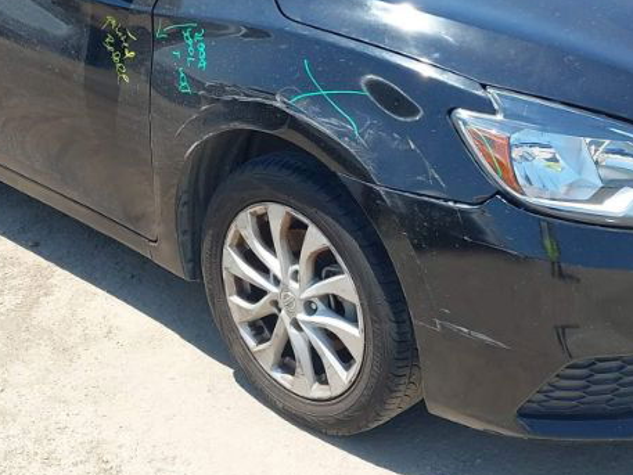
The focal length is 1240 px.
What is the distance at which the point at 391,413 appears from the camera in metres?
3.15

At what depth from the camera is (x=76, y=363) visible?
3.77 metres

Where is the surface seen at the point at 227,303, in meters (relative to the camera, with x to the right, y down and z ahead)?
(-0.24, 0.18, 3.44)

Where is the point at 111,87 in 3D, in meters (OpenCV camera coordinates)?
(-0.58, -0.42, 3.50)

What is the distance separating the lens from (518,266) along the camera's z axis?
8.94 ft

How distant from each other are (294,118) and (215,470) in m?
0.95

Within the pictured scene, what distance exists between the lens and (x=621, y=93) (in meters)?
2.73

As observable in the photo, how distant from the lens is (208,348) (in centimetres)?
381

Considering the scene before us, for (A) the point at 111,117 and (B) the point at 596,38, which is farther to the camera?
(A) the point at 111,117

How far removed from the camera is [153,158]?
11.3 ft

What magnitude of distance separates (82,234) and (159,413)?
1.23 m

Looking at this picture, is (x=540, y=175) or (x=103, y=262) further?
(x=103, y=262)

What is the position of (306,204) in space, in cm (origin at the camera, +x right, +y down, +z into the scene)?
(-2, -8, 304)

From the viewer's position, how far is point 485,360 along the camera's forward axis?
286cm

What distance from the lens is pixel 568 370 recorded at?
112 inches

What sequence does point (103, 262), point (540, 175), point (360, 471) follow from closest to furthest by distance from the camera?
1. point (540, 175)
2. point (360, 471)
3. point (103, 262)

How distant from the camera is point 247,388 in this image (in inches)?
142

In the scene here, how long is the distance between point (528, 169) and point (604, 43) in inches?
14.9

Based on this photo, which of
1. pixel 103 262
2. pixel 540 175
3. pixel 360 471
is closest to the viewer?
pixel 540 175

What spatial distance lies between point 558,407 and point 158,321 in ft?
4.95

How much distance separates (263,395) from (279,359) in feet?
0.48

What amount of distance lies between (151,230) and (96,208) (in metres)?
0.28

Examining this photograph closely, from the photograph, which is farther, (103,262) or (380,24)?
(103,262)
